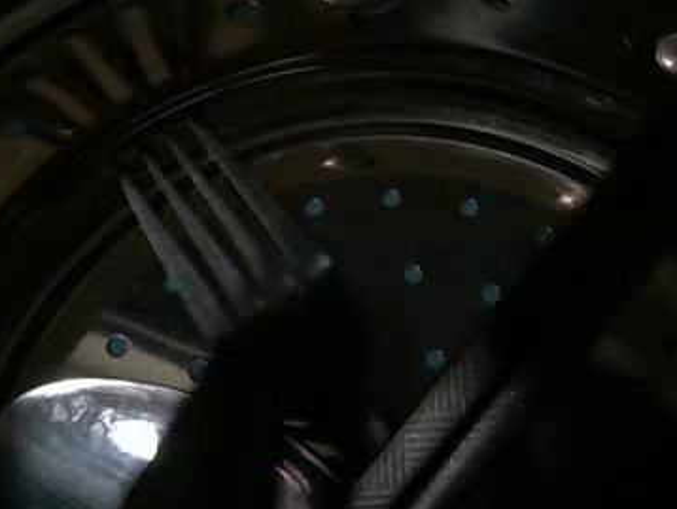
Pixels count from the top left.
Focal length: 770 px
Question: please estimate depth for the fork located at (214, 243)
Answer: Around 130 mm

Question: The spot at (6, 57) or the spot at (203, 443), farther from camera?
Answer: The spot at (6, 57)

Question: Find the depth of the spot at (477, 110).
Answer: Around 143 mm

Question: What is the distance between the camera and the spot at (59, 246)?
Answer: Around 137 mm

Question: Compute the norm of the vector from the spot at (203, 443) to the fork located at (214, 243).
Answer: Around 51 mm

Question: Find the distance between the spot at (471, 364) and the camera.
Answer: Around 79 mm

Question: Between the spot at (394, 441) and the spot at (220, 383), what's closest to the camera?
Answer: The spot at (394, 441)

